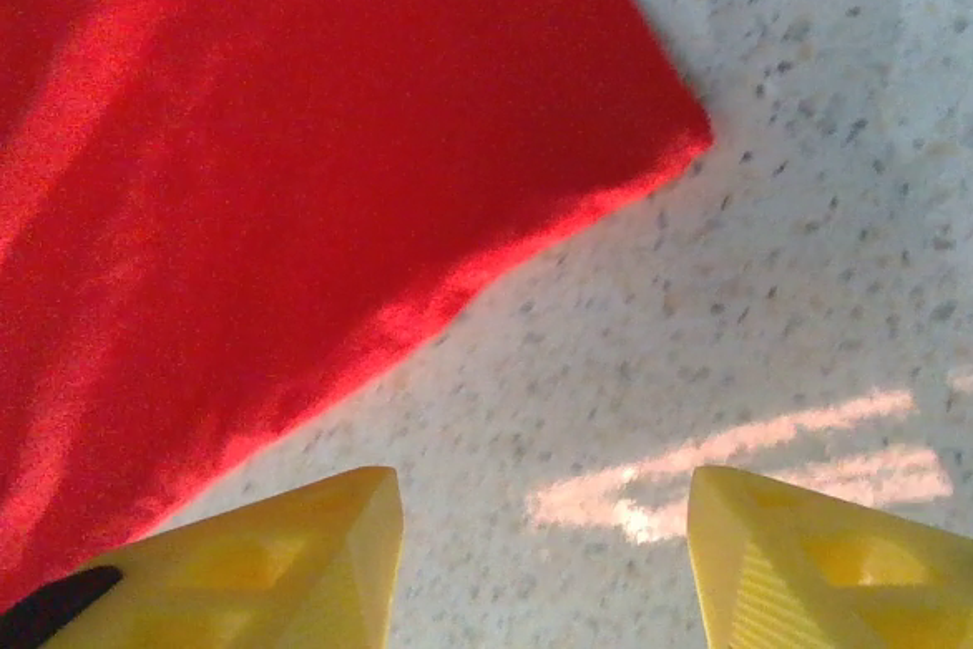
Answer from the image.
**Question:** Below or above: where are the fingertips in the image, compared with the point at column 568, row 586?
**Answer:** In the image, the fingertips are above the point at column 568, row 586.

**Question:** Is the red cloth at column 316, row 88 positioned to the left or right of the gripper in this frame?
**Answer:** Hmm, left.

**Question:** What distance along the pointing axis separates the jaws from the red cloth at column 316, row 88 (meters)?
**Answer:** Approximately 0.075 m.

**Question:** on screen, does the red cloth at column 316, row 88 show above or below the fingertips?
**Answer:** In the frame, the red cloth at column 316, row 88 is above the fingertips.

